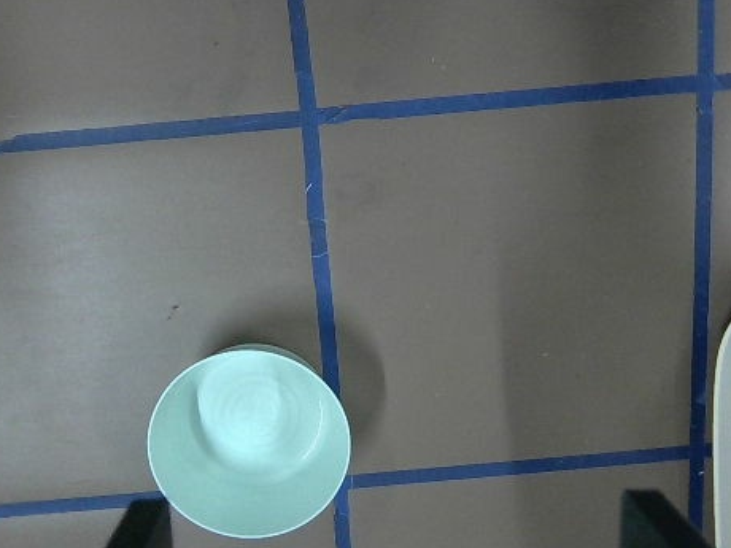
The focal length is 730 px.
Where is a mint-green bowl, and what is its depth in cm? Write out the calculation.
Pixel: (247, 436)
Endpoints: (195, 364), (302, 525)
Apparent size = √((302 − 195)² + (525 − 364)²) = 193 px
Real size ≈ 11.7 cm
Distance from the camera = focal length × real size ÷ apparent size = 730 × 11.7 ÷ 193 = 44.3 cm
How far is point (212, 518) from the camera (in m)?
0.45
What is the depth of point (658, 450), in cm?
48.5
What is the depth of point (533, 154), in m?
0.44
